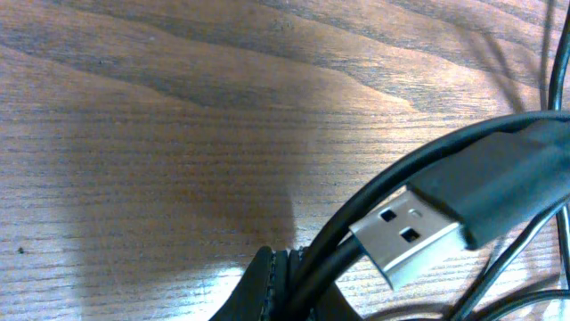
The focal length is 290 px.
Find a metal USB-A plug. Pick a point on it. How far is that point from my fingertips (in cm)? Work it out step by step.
Where the fingertips would meet: pixel (284, 263), depth ≈ 9.5 cm
Metal USB-A plug: pixel (408, 235), depth ≈ 6.6 cm
Forward = object depth - fingertip depth = 6.6 - 9.5 = -2.9 cm
Right of the fingertips ≈ 2.9 cm
Down from the fingertips ≈ -1.7 cm
Straight-line distance = √(forward² + right² + down²) = √((-2.9)² + 2.9² + (-1.7)²) = 4.4 cm
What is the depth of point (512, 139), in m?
0.071
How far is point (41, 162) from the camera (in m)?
0.082
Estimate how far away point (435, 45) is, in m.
0.116
